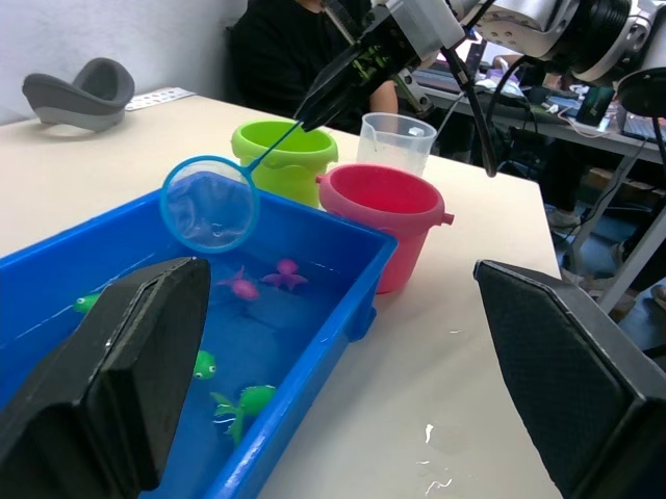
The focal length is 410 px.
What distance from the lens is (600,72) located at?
342 mm

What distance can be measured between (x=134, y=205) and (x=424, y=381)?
0.865 ft

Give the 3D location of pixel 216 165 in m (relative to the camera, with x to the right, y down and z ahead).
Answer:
(-0.085, -0.062, 0.318)

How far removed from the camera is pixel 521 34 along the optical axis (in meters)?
0.34

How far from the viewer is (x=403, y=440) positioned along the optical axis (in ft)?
0.90

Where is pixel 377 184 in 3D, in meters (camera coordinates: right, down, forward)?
(0.054, -0.064, 0.433)

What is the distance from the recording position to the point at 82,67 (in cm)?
73.0

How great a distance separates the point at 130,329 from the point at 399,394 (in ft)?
0.91

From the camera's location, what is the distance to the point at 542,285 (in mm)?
75

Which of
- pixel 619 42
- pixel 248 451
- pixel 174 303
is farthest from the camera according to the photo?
pixel 619 42

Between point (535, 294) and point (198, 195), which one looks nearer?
point (535, 294)

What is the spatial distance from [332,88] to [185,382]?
268 millimetres

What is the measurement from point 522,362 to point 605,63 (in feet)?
1.21

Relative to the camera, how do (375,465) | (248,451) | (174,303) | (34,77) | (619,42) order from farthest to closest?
(34,77), (619,42), (375,465), (248,451), (174,303)

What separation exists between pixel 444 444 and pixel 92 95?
2.283 feet

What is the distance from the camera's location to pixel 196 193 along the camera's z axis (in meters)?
0.33

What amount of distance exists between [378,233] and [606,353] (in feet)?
0.88

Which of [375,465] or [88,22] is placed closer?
[375,465]

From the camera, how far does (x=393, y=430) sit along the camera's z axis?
0.916ft

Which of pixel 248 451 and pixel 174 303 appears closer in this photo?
pixel 174 303

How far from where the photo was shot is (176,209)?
317mm

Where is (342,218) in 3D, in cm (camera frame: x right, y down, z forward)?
(1.3, -2.2, 33.8)

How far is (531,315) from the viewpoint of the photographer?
0.252 feet
